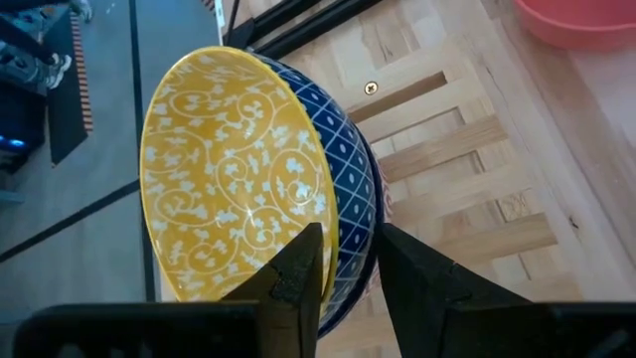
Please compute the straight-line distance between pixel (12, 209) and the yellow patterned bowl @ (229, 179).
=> 3.33 metres
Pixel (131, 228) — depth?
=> 1.80 metres
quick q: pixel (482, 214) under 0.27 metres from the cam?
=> Yes
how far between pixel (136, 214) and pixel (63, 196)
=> 0.85 metres
